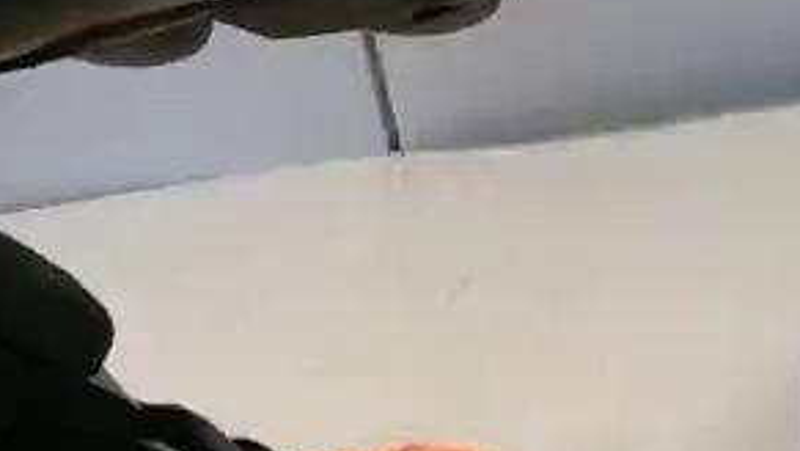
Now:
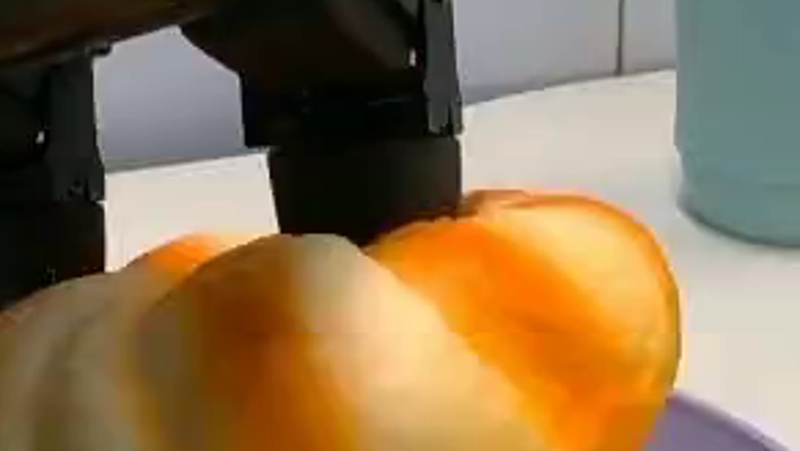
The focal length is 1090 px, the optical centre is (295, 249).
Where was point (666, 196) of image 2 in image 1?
out of view
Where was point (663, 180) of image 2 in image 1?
out of view
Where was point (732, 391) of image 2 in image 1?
out of view
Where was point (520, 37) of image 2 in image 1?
out of view
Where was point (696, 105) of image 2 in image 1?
out of view
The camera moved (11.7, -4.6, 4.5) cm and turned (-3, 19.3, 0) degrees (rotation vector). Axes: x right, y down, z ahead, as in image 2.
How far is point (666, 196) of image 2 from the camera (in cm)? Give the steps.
Same point in image 1: out of view, so can't triangulate
Depth by eye ~ 39.3 cm
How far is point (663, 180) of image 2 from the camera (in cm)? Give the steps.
Same point in image 1: out of view, so can't triangulate
Depth by eye ~ 40.5 cm
